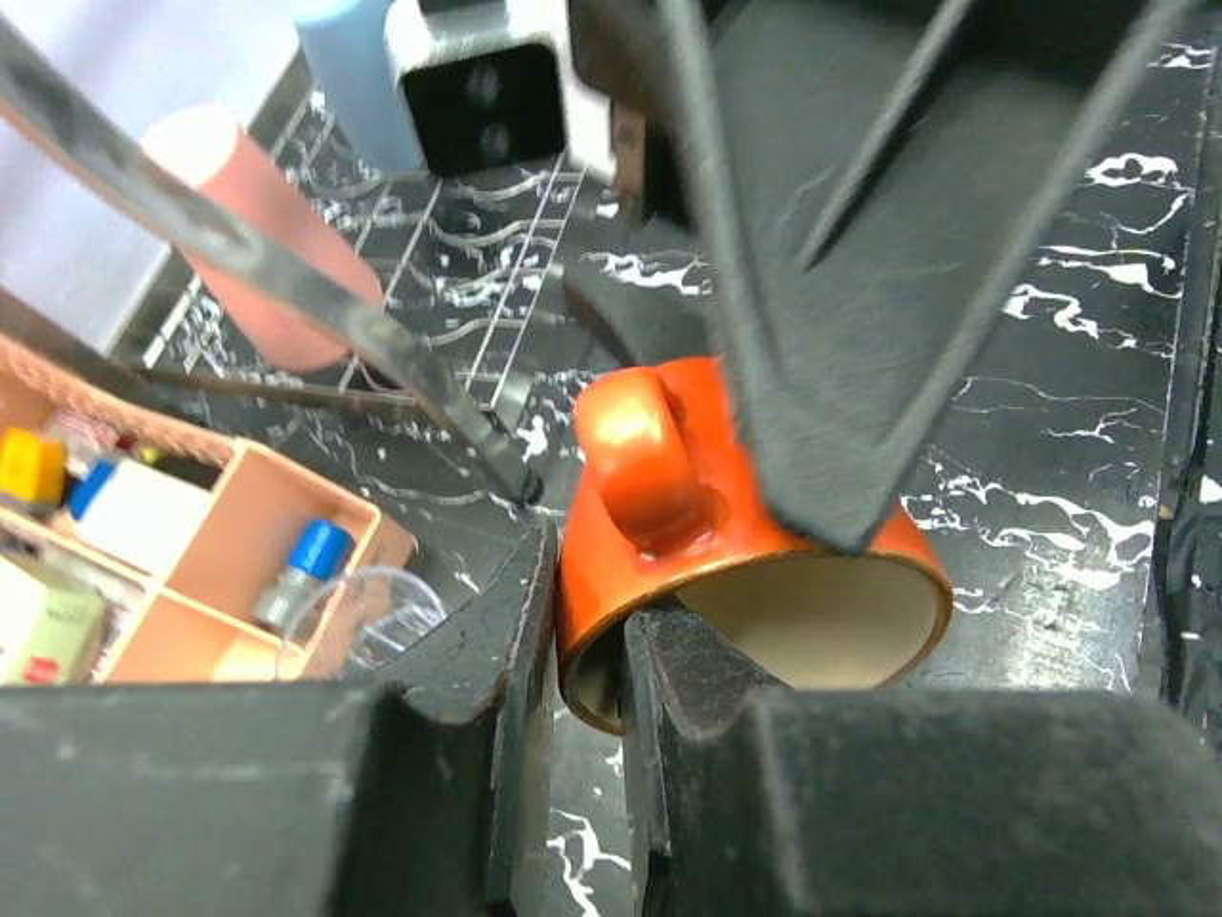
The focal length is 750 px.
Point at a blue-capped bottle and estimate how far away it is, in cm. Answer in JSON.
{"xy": [325, 545], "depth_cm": 42.3}
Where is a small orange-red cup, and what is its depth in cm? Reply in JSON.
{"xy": [669, 516], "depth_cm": 9.6}
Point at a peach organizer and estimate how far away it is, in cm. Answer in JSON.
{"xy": [188, 631], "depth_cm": 38.0}
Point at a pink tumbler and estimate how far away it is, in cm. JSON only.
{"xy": [201, 144], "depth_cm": 35.7}
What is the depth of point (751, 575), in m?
0.126
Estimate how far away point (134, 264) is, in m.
0.605
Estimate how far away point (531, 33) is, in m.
0.181
